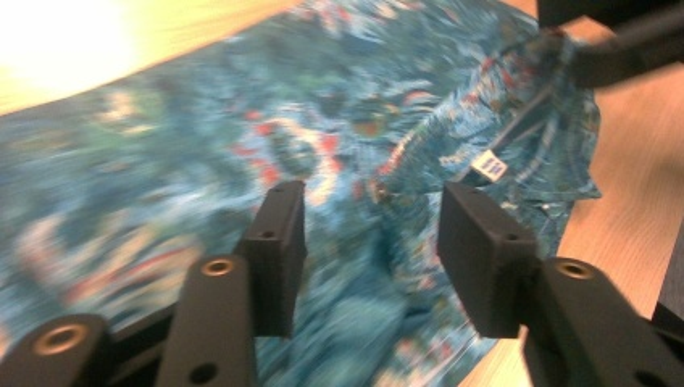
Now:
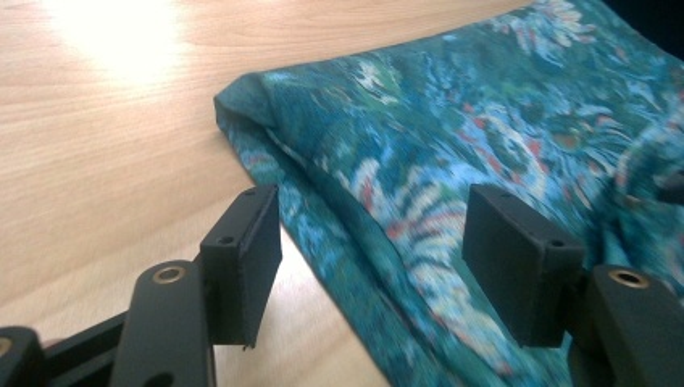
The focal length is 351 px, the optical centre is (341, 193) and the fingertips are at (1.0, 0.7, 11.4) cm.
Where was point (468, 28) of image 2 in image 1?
[260, 22]
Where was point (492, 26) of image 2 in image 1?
[290, 14]
